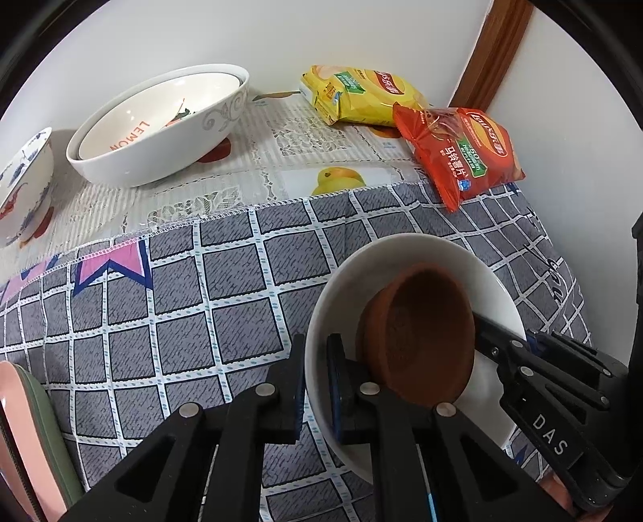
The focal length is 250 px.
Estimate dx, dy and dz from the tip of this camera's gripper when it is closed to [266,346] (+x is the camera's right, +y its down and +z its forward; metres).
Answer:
(-0.030, 0.005, 0.009)

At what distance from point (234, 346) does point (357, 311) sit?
7.5cm

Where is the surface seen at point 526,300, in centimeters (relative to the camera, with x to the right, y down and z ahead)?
(19.7, 2.0, 17.0)

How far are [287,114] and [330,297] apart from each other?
0.26 meters

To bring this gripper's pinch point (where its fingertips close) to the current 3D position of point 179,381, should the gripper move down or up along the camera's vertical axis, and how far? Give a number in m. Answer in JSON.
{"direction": "down", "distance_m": 0.026}

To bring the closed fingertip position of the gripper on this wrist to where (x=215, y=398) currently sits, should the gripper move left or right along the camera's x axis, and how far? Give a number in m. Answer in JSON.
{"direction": "left", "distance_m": 0.059}

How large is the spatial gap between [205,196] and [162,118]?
16.9 cm

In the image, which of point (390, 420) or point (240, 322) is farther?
point (240, 322)

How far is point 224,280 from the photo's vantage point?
151 mm

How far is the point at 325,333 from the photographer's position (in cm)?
9.7

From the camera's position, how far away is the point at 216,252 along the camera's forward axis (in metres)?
0.16

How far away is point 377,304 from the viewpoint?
0.10 m

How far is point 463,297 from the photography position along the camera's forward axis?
0.12 metres

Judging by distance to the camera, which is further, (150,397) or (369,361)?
(150,397)

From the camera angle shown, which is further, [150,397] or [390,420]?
[150,397]

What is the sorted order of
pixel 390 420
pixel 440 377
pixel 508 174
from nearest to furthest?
pixel 390 420, pixel 440 377, pixel 508 174

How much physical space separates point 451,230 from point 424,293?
10.8 cm

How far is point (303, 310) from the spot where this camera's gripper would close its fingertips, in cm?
2.7

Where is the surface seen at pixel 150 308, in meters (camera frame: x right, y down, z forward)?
(-0.111, 0.019, 0.137)

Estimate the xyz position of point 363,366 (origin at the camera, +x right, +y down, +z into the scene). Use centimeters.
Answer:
(1.8, 3.4, 9.2)

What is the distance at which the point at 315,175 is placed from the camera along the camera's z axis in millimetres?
197

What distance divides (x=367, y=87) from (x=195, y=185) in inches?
8.67

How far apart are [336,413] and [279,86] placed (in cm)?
38.6

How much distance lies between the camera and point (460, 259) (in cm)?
12.2

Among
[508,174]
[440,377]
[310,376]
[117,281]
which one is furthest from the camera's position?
[508,174]

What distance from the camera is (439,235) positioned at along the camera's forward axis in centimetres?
18.6

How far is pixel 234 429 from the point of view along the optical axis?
0.06 metres
